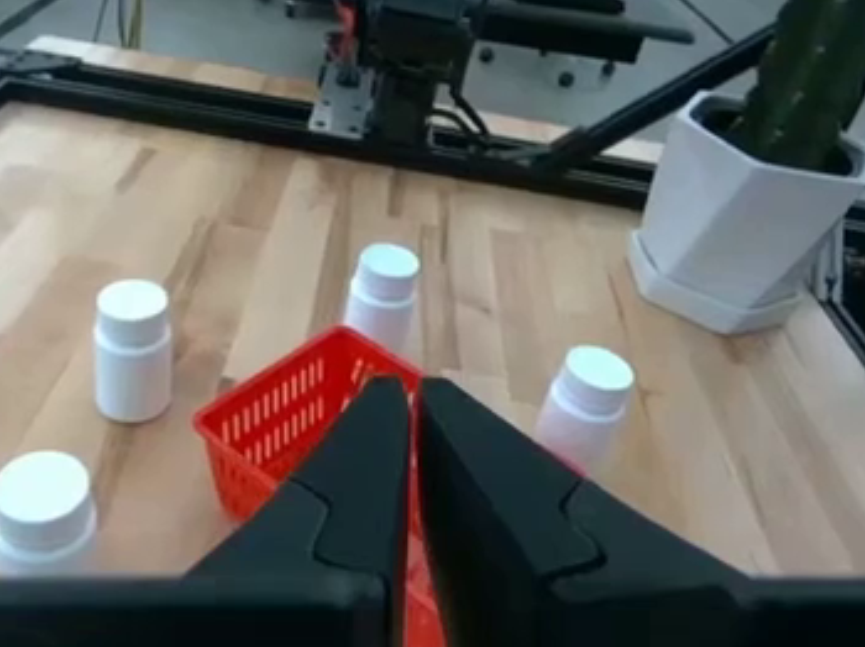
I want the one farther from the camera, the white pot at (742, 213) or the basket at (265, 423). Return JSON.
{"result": "white pot"}

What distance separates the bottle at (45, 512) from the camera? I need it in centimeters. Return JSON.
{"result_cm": 29.4}

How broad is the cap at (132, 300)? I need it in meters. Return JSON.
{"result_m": 0.034}

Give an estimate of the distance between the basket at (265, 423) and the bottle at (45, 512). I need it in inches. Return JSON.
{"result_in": 5.2}

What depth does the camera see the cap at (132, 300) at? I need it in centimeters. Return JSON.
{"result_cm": 40.8}

